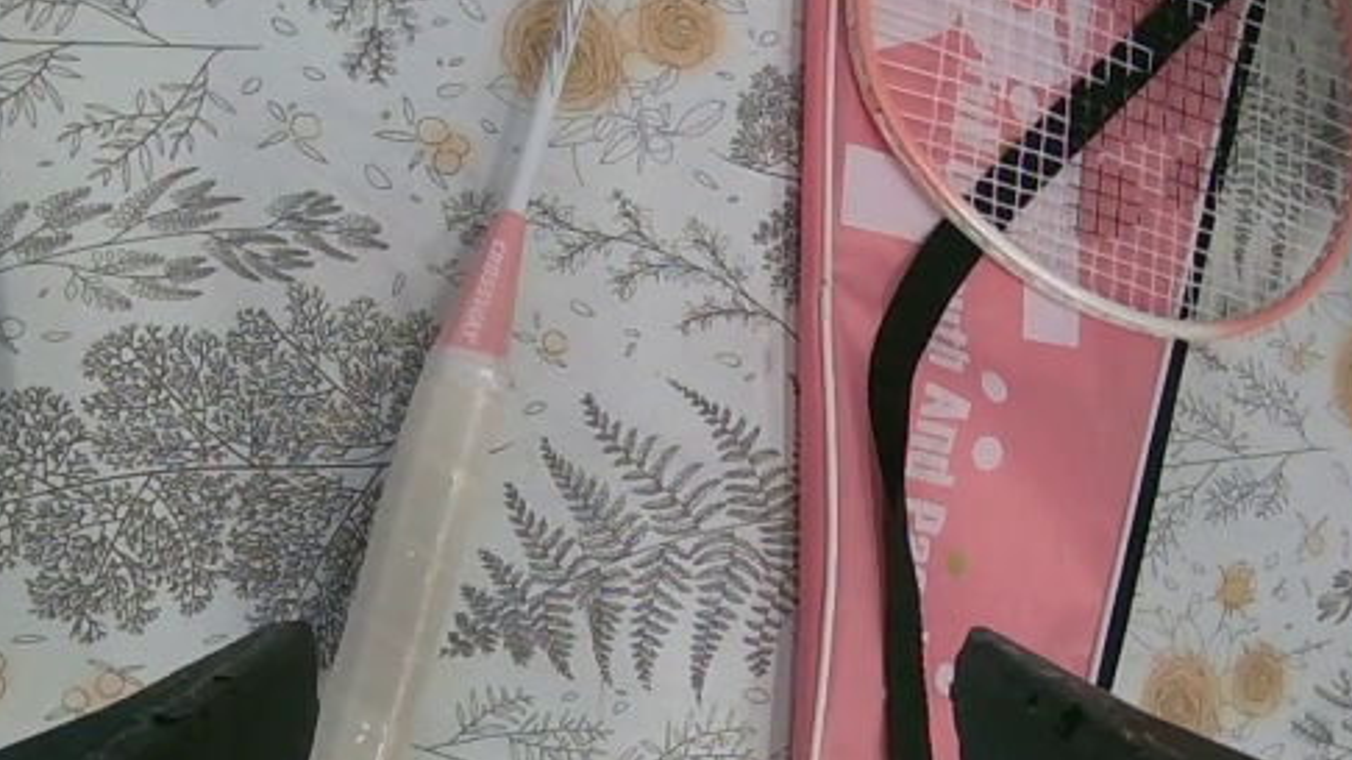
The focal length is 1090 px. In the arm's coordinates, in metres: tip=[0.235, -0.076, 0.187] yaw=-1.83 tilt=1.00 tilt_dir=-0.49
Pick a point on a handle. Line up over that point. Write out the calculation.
Handle: pixel (418, 552)
Where the gripper would land: (434, 627)
Offset right in the picture ≈ -0.004 m
Offset up in the picture ≈ 0.020 m
Picture right, in the arm's axes = (cos(yaw), sin(yaw)) = (cos(-1.83), sin(-1.83)) = (-0.256, -0.967)
Picture up, in the arm's axes = (-sin(yaw), cos(yaw)) = (0.967, -0.256)
Move = offset right * picture right + offset up * picture up = -0.004 * (-0.256, -0.967) + 0.020 * (0.967, -0.256) = (0.020, -0.001) m
New position = tip + move = (0.235, -0.076) + (0.020, -0.001) = (0.255, -0.077) m
Distance to move = sqrt(0.020^2 + (-0.001)^2) = 0.02002 m
Lined up before moving (within 0.02 m)? 0.02002 >= 0.02, so no
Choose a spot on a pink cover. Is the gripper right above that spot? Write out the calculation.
Pink cover: pixel (1030, 441)
Where the gripper would land: (434, 627)
Offset right in the picture ≈ 0.204 m
Offset up in the picture ≈ 0.065 m
Picture right, in the arm's axes = (cos(yaw), sin(yaw)) = (cos(-1.83), sin(-1.83)) = (-0.256, -0.967)
Picture up, in the arm's axes = (-sin(yaw), cos(yaw)) = (0.967, -0.256)
Move = offset right * picture right + offset up * picture up = 0.204 * (-0.256, -0.967) + 0.065 * (0.967, -0.256) = (0.011, -0.214) m
New position = tip + move = (0.235, -0.076) + (0.011, -0.214) = (0.246, -0.290) m
Distance to move = sqrt(0.011^2 + (-0.214)^2) = 0.214 m
Lined up (within 0.02 m)? 0.214 >= 0.02, so no
